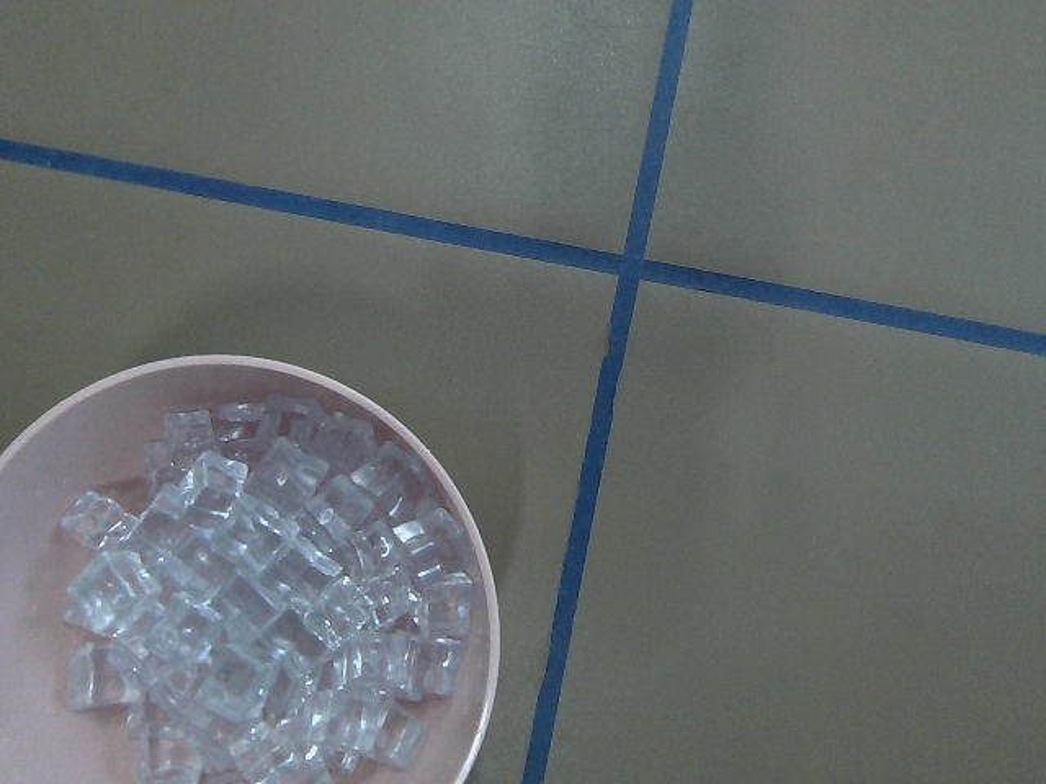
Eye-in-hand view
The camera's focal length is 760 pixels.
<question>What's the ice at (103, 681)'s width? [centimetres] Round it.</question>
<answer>3 centimetres</answer>
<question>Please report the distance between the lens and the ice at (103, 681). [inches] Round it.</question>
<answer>12 inches</answer>
